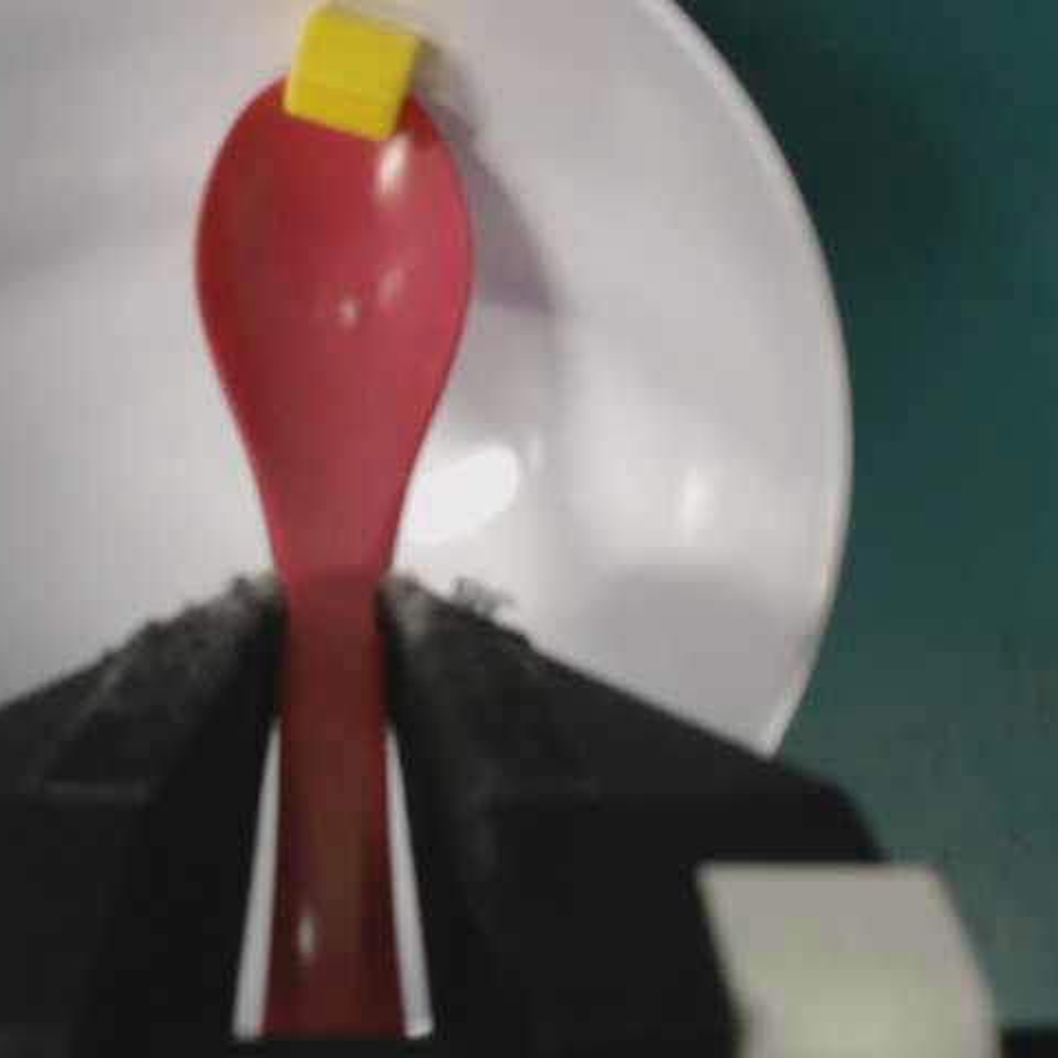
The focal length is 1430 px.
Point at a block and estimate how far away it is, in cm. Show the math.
Location: (349, 78)
Opposite edges: (295, 54), (406, 91)
Size in pixels = sqrt((406 - 295)^2 + (91 - 54)^2) = 117 px
Actual size ≈ 1.5 cm
Depth = focal length * actual size / size in pixels = 1430 * 1.5 / 117 = 18.3 cm
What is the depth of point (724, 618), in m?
0.183
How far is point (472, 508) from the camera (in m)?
0.219
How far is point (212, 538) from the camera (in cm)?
22.8
